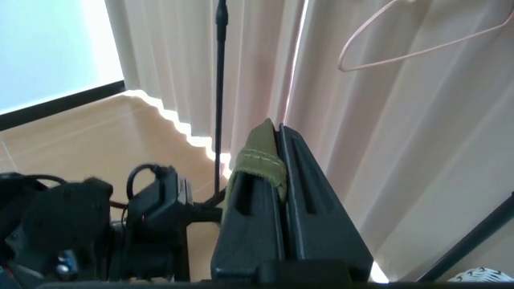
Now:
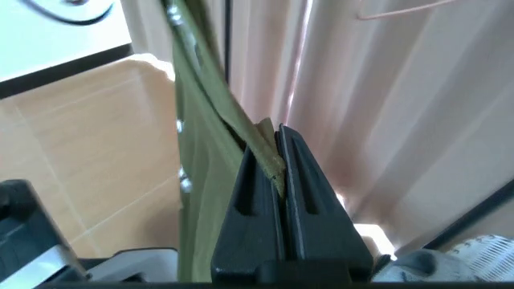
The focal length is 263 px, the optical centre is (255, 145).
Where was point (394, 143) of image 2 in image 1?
[383, 176]
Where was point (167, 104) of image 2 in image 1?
[158, 139]
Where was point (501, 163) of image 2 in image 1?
[484, 194]
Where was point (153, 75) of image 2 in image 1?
[145, 110]
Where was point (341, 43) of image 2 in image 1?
[328, 83]
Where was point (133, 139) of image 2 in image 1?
[123, 174]
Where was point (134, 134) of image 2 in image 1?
[124, 169]
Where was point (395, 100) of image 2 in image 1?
[381, 135]
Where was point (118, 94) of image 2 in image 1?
[109, 129]
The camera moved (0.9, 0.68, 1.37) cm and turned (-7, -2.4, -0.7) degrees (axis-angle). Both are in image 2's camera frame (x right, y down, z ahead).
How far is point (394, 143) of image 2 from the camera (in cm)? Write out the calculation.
Same point in image 1: (383, 176)
Lens distortion: small
With the camera's turn undone = (383, 176) rotated by (7, 2.4, 0.7) degrees = (396, 146)
Parallax in y = 146 - 143 = 3 px, too small to triangulate
Depth ≈ 70.0 cm
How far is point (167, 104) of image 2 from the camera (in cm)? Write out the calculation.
Same point in image 1: (158, 139)
Lens distortion: small
With the camera's turn undone = (158, 139) rotated by (7, 2.4, 0.7) degrees = (170, 106)
Parallax in x = 170 - 167 = 3 px, too small to triangulate
Depth ≈ 136.8 cm
